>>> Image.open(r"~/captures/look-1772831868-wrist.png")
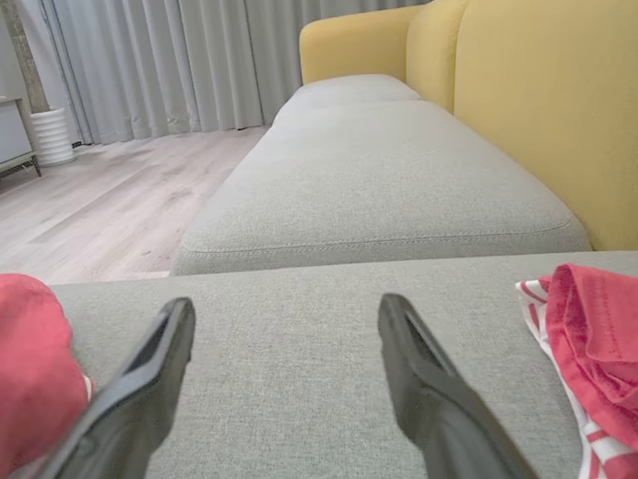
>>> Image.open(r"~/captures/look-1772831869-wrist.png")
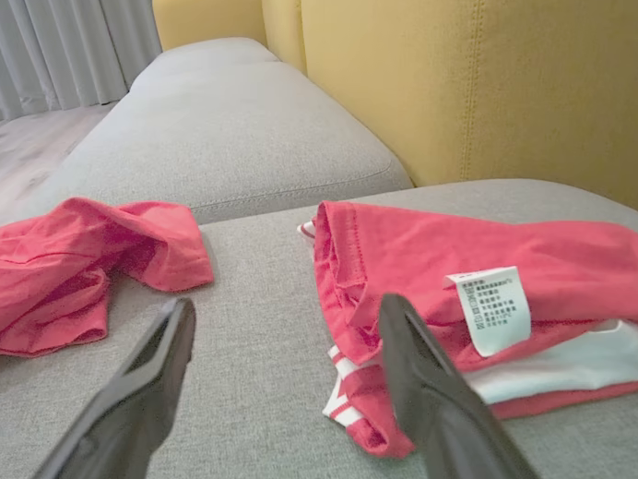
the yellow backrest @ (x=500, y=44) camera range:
0.506 m
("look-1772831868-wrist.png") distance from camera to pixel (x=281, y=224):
0.614 m
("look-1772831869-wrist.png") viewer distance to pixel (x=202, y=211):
0.556 m
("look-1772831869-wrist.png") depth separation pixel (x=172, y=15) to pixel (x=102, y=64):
0.762 m
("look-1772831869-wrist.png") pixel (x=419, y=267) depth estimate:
0.241 m
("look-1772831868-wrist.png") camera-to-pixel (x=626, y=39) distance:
0.554 m
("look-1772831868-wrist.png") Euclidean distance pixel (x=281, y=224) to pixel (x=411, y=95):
1.263 m
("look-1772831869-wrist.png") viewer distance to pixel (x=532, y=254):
0.245 m
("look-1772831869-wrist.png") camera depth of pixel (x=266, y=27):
2.381 m
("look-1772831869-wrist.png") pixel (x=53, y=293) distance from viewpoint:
0.262 m
